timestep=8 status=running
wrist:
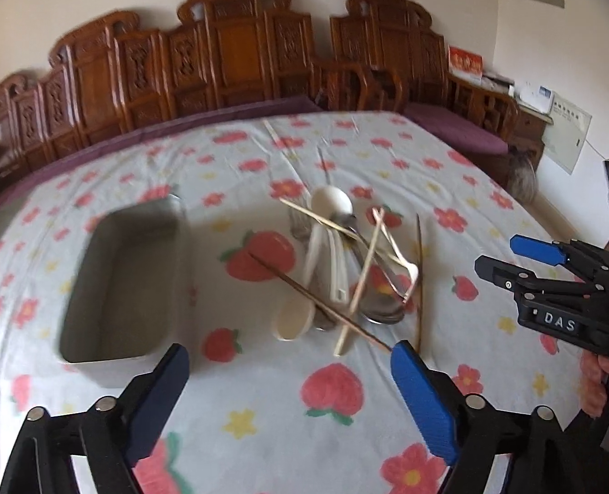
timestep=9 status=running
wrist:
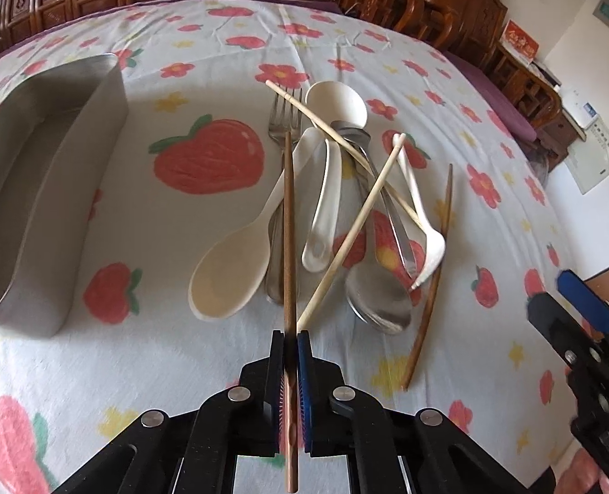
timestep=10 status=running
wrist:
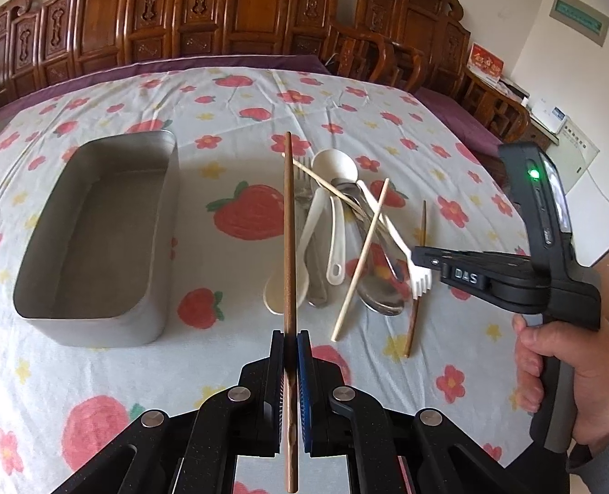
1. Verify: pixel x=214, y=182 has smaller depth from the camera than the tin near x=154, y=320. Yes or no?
No.
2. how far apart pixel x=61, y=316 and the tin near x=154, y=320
4.1 inches.
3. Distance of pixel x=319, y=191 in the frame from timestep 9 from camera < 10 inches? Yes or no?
Yes.
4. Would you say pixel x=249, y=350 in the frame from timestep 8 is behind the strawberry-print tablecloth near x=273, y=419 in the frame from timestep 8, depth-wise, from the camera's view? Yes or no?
Yes.
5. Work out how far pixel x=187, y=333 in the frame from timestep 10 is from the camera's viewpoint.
7.4 inches.
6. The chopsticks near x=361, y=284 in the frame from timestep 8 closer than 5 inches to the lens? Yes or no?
No.
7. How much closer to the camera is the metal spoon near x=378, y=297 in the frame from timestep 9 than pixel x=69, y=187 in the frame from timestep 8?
12.9 inches.
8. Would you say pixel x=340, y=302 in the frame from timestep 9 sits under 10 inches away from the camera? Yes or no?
Yes.
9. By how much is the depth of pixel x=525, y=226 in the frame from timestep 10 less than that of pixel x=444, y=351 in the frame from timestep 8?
3.8 inches.
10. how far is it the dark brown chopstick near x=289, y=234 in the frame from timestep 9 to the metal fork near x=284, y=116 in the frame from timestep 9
4.9 inches.
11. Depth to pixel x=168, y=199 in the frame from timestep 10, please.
8.7 inches.
